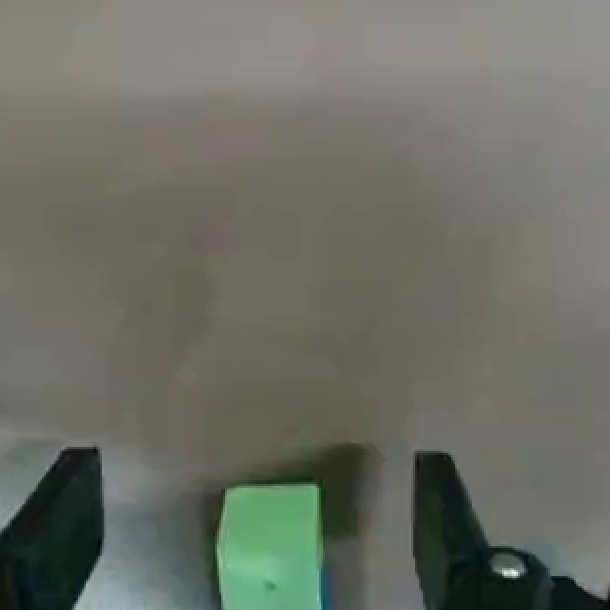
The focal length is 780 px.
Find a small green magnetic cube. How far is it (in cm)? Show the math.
Position in the image: (269, 528)
Edges: (217, 557), (321, 554)
Size in the image = √((321 - 217)² + (557 - 554)²) = 104 px
True size ≈ 1.9 cm
Depth = focal length × true size / size in the image = 780 × 1.9 / 104 = 14.2 cm
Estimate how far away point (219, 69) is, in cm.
14.2
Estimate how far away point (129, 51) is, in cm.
14.1
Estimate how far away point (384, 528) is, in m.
0.165
